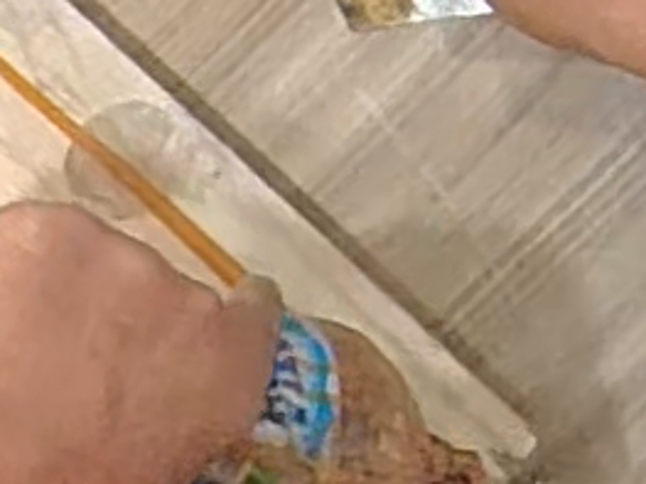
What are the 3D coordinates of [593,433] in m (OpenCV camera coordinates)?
(0.113, 0.080, 0.603)

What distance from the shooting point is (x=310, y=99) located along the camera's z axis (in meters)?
0.609

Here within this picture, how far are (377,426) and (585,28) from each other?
127 millimetres

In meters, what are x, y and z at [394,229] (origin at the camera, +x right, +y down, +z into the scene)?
(0.030, -0.005, 0.602)

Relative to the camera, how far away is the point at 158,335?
1.067 ft

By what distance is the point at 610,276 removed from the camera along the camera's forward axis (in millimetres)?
606

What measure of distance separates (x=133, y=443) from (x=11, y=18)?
30.0 cm

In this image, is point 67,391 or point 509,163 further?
point 509,163

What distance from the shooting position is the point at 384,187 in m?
0.604

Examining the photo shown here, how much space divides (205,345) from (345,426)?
0.080 meters

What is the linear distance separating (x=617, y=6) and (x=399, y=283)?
0.817 ft

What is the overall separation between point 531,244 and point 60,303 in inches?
12.72

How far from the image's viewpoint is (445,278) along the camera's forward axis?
0.602 meters

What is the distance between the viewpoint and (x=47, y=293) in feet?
1.031

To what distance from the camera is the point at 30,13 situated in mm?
571

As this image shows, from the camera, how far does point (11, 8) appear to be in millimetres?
570

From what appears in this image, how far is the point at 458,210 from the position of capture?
1.976ft

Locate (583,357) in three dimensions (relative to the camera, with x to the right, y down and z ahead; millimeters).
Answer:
(109, 48, 602)

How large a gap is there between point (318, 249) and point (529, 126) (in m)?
0.112

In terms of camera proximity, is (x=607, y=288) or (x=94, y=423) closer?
(x=94, y=423)
